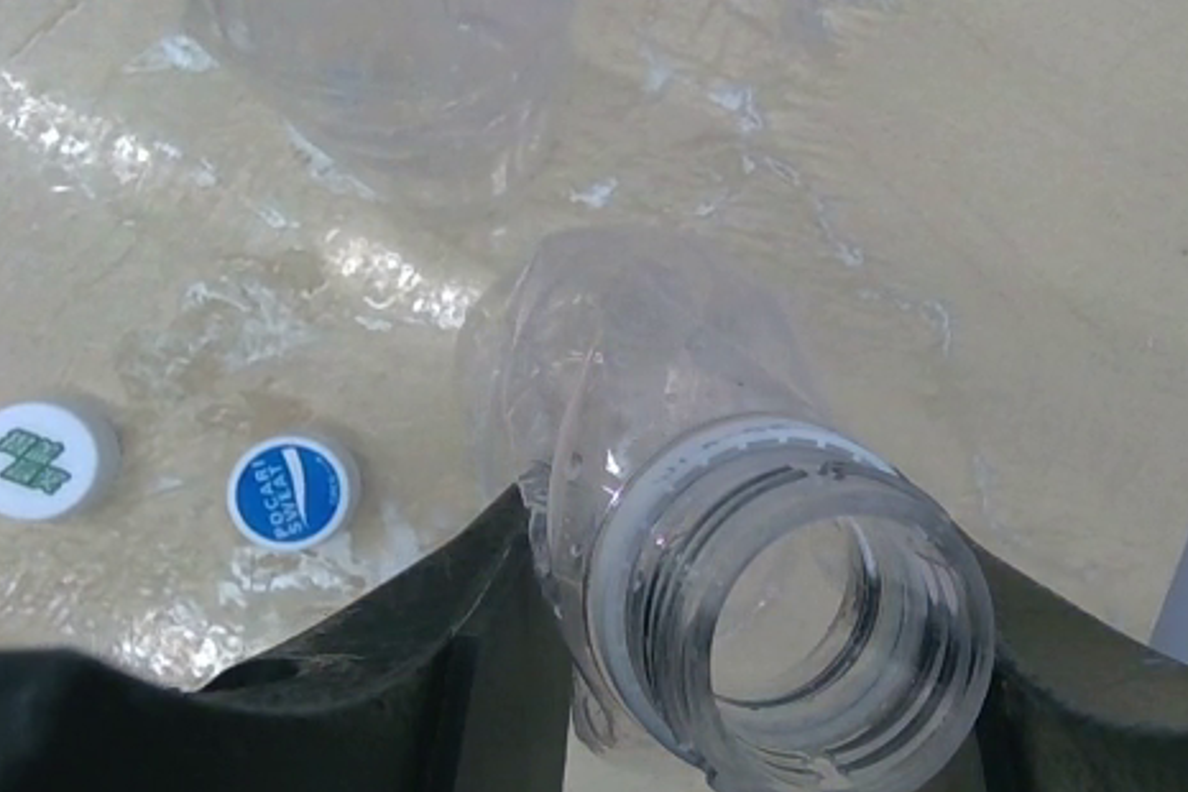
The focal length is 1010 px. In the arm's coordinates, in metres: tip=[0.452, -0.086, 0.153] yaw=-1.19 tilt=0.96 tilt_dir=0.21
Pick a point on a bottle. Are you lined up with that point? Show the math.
Bottle: at (711, 450)
Where the gripper would land if lowered straight down: (726, 486)
Gap right in the image ≈ -0.014 m
Gap up in the image ≈ 0.007 m
Image right, in the arm's axes = (cos(yaw), sin(yaw)) = (cos(-1.19), sin(-1.19)) = (0.372, -0.928)
Image up, in the arm's axes = (-sin(yaw), cos(yaw)) = (0.928, 0.372)
Move = gap right × image right + gap up × image up = -0.014 × (0.372, -0.928) + 0.007 × (0.928, 0.372) = (0.001, 0.016) m
Target = tip + move = (0.452, -0.086) + (0.001, 0.016) = (0.453, -0.070) m
Distance to move = √(0.001² + 0.016²) = 0.016 m
Lined up (within 0.02 m)? 0.016 < 0.02, so yes
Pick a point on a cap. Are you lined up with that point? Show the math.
Cap: at (42, 458)
Where the gripper would land if lowered straight down: (726, 486)
Gap right in the image ≈ -0.141 m
Gap up in the image ≈ 0.000 m
Image right, in the arm's axes = (cos(yaw), sin(yaw)) = (cos(-1.19), sin(-1.19)) = (0.372, -0.928)
Image up, in the arm's axes = (-sin(yaw), cos(yaw)) = (0.928, 0.372)
Move = gap right × image right + gap up × image up = -0.141 × (0.372, -0.928) + 0.000 × (0.928, 0.372) = (-0.052, 0.131) m
Target = tip + move = (0.452, -0.086) + (-0.052, 0.131) = (0.400, 0.045) m
Distance to move = √((-0.052)² + 0.131²) = 0.141 m
Lined up (within 0.02 m)? 0.141 ≥ 0.02, so no
